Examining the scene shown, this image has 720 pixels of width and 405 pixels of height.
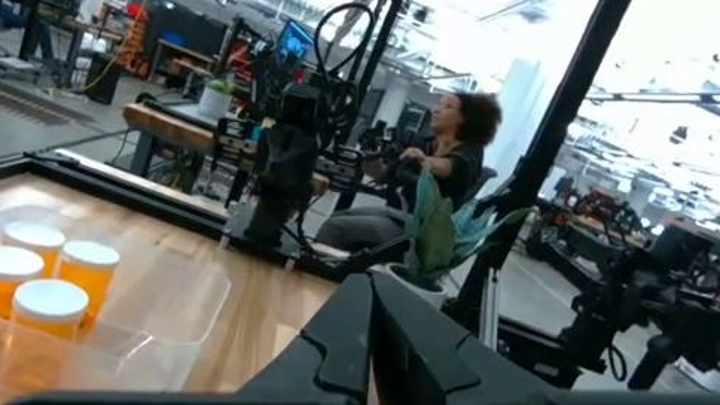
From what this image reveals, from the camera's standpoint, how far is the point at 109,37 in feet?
15.628

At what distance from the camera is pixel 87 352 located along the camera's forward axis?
0.310 m

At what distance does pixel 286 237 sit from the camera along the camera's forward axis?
30.35 inches

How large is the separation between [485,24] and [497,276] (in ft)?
15.306

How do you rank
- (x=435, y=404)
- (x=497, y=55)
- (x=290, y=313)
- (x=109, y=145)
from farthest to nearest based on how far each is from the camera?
(x=497, y=55) > (x=109, y=145) > (x=290, y=313) > (x=435, y=404)

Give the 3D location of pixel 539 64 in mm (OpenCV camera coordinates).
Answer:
(1749, -1348, 4838)

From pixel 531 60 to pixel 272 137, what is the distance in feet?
15.690

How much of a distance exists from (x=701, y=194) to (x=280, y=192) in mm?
4749

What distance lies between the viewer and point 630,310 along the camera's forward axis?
826mm

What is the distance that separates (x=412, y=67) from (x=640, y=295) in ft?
14.783

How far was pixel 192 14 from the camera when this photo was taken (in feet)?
15.717

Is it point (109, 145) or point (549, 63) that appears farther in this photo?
point (549, 63)

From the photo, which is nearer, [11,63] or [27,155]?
[27,155]

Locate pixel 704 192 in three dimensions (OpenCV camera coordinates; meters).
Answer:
(2.980, -0.082, 4.312)

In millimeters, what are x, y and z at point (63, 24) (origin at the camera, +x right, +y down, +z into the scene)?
(-2990, -1792, 4687)

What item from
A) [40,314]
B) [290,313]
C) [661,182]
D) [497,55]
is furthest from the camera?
[497,55]

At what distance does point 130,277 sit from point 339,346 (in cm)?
51.2

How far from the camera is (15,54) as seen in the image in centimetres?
479.1

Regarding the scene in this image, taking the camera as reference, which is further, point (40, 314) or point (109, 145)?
point (109, 145)

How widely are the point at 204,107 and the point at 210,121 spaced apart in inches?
9.70

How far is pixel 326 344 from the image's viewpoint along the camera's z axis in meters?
0.071

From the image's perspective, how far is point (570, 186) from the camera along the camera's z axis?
16.290ft

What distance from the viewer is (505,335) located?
816 millimetres
